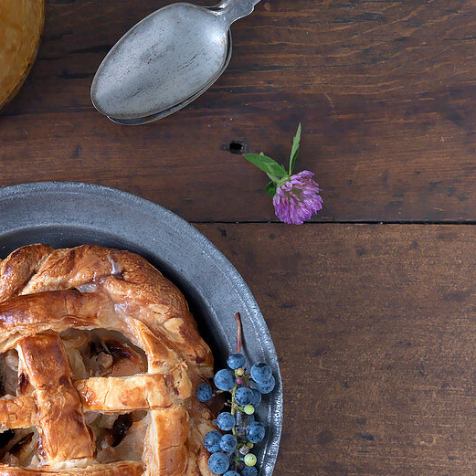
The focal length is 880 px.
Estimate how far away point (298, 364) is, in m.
0.500
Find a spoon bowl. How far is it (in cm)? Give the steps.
Position in the image: (162, 63)
Edges: (99, 110), (225, 19)
Apparent span = √((225 - 99)² + (110 - 19)²) = 155 px
Actual span ≈ 8.5 cm
Depth = focal length × actual span / apparent span = 880 × 8.5 / 155 = 48.3 cm
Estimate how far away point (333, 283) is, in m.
0.499
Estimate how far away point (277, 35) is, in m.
0.492
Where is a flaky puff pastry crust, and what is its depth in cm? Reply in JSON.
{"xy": [58, 413], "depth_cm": 41.0}
